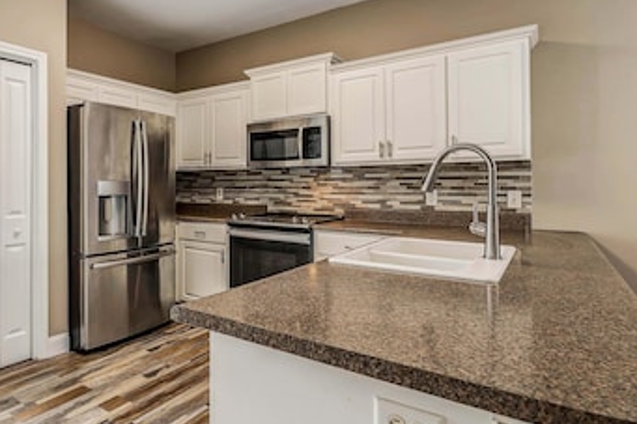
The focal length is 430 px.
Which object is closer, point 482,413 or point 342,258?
point 482,413

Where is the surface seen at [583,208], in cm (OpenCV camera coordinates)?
(158, -5, 320)

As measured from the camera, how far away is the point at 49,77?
2.62m

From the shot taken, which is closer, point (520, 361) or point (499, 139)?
point (520, 361)

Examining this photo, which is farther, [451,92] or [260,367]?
[451,92]

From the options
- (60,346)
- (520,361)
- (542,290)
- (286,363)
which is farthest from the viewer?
(60,346)

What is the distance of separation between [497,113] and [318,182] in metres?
1.52

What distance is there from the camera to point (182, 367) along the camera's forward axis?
2794mm

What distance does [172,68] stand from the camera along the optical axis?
15.2 ft

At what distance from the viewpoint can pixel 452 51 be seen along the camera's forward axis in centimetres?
316

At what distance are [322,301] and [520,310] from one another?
1.54 ft

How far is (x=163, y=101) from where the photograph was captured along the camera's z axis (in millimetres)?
4099

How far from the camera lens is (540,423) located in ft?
2.42

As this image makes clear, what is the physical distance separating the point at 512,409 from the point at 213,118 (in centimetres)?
379

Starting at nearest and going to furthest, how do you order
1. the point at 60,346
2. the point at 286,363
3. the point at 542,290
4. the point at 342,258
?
the point at 286,363 < the point at 542,290 < the point at 342,258 < the point at 60,346

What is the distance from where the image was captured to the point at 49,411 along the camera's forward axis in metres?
2.12

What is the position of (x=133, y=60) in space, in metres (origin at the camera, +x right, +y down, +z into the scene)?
(-1.94, -1.58, 4.10)

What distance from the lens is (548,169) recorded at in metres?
3.27

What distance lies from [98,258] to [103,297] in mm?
293

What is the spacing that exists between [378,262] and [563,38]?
2.29m

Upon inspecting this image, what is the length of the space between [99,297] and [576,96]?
3.49 meters

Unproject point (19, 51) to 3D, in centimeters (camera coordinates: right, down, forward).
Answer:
(-196, -105, 242)

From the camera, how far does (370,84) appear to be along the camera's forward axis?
3.42 meters
